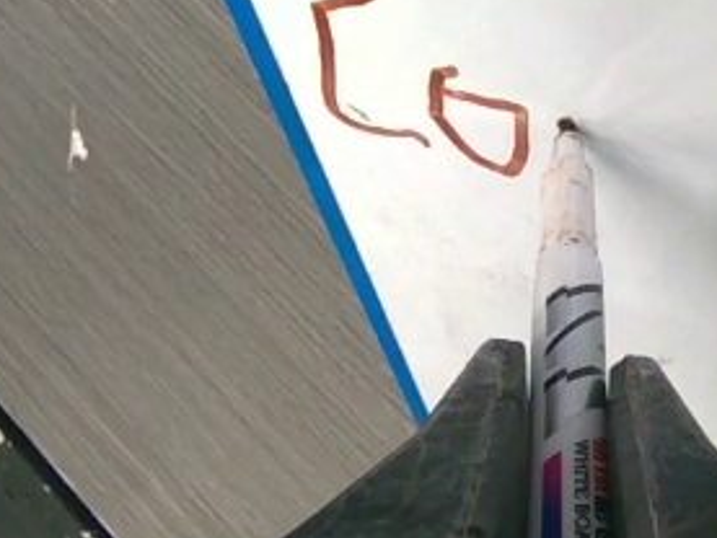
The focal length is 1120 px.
**Question:** Now find how far pixel 555,135 is from the marker seen at 568,257. Use mm. Digits only.
**Answer:** 38

**Question:** How far back from pixel 511,210 is pixel 218,316 along the optical axis? Use mm. Digits only.
**Answer:** 194

**Question:** What's the camera's distance to the marker seen at 568,257? Use mm. Digits only.
**Answer:** 152

**Question:** Is pixel 495,389 in excess of 300 millimetres from the lens? Yes or no?
**Answer:** no

**Question:** From the camera, how far is pixel 161,228? Use mm. Digits only.
**Answer:** 413

**Question:** Please tell me the depth of pixel 632,422 as seen from the camera. Use mm. Digits only.
**Answer:** 112

